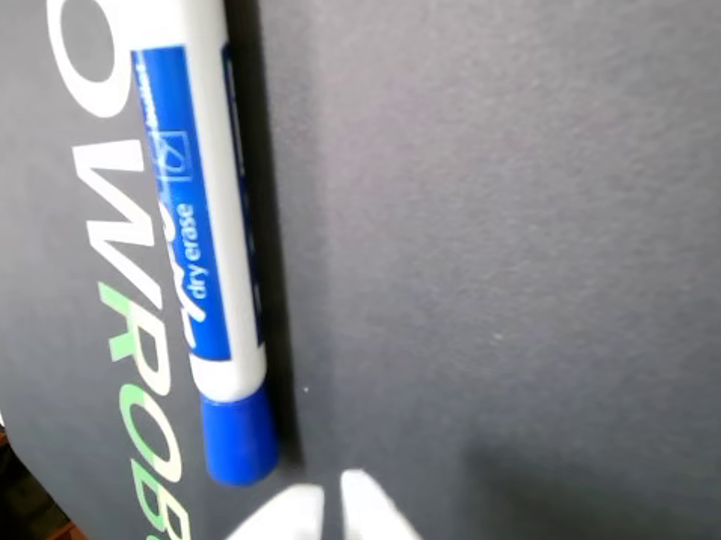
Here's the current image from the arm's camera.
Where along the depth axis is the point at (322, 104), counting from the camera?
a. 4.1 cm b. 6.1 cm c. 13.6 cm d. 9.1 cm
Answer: d
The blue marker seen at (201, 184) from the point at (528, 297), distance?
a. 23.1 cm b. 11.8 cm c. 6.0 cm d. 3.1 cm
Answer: c
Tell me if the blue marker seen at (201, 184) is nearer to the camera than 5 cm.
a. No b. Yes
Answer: a
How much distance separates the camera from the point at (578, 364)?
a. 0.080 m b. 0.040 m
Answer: a
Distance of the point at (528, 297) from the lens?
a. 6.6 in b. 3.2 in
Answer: b
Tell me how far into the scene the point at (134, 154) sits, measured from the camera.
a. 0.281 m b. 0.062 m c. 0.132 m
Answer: c
